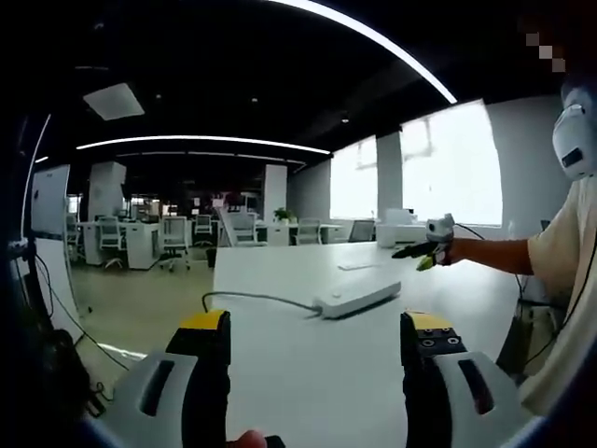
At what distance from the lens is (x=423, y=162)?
2705 millimetres

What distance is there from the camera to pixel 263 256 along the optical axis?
2.921 ft

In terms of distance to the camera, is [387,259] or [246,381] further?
[387,259]

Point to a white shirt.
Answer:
(561, 252)

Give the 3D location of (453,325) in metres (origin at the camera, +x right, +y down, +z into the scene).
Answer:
(0.264, 0.190, 0.256)

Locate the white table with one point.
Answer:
(309, 392)

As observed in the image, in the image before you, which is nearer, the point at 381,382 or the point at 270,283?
the point at 381,382

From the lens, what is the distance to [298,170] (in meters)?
6.829

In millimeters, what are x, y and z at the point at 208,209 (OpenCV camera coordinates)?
(-3144, -415, 5365)

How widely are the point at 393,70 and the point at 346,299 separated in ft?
8.746

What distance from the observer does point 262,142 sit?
389.2cm

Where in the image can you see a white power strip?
(359,299)

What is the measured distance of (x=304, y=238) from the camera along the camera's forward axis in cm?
351.7

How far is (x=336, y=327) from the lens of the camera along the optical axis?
307 millimetres

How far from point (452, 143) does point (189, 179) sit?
643.7 centimetres

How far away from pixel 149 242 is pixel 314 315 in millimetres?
3581

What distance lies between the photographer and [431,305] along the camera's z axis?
13.96 inches

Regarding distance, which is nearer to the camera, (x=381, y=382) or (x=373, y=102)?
(x=381, y=382)

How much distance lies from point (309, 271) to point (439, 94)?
3.050 m

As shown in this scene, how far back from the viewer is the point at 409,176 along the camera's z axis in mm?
2980
